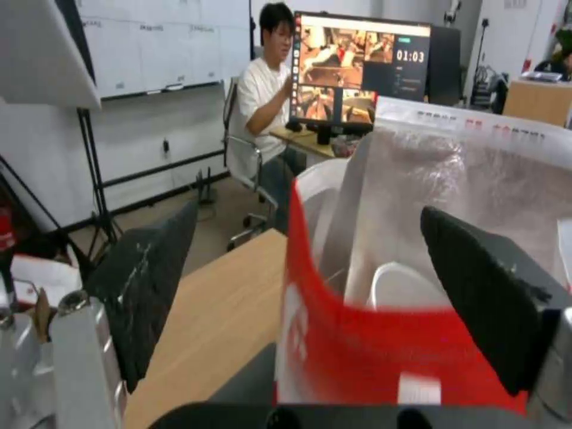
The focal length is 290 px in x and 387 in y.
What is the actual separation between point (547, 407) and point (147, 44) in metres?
2.717

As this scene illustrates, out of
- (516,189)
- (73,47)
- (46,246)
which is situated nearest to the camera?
(516,189)

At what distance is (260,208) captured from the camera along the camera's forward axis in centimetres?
294.2

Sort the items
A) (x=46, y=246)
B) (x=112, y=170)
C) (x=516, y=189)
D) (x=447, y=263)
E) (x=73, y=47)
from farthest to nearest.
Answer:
(x=112, y=170) → (x=46, y=246) → (x=73, y=47) → (x=516, y=189) → (x=447, y=263)

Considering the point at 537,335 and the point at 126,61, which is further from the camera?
the point at 126,61

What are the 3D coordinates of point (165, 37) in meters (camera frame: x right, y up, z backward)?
(-0.977, 1.100, -2.376)

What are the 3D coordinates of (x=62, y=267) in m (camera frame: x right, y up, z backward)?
(-1.168, -0.205, -1.511)

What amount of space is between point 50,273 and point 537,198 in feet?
6.127

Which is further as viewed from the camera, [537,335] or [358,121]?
[358,121]

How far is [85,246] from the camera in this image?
2341 millimetres

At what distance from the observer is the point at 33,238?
80.55 inches

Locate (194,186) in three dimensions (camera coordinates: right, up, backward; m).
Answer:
(-0.964, 0.239, -3.105)

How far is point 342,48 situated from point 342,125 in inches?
9.82

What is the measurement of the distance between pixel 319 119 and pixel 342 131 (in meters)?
0.131

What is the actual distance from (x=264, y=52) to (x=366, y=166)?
1696mm

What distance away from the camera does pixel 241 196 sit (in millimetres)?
3129

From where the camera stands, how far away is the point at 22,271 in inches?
53.90

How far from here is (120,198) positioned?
2645 mm

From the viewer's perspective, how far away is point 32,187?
2238 mm

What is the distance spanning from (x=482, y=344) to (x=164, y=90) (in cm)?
274.3

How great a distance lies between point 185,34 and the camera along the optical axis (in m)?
2.481

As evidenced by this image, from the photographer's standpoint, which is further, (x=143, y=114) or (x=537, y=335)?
(x=143, y=114)

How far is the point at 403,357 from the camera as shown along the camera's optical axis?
0.182m
